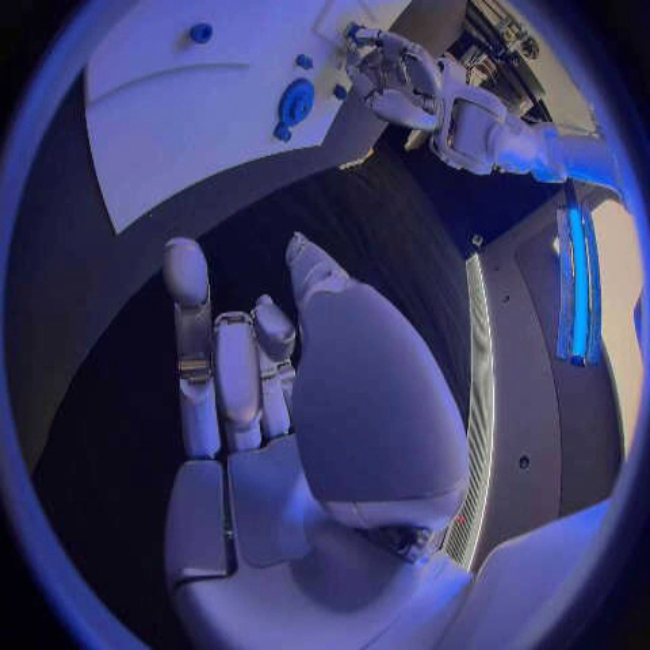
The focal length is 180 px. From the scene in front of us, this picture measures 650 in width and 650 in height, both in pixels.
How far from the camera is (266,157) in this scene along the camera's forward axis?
0.24 m

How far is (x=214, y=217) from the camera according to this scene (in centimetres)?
24.7

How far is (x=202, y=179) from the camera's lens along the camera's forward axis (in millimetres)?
169

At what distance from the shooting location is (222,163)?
0.18 m

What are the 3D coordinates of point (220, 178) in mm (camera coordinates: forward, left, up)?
(196, 136, 160)

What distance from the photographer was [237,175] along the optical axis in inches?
8.69

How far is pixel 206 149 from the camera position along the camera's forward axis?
0.466 ft

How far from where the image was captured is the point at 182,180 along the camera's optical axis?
0.14m

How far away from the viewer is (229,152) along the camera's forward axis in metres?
0.17

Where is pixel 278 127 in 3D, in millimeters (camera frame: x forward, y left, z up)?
(198, 59, 226)

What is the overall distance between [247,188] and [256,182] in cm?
2.1

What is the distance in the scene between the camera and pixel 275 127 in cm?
19.9

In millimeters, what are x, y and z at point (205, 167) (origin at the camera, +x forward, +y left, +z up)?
(159, 136, 149)
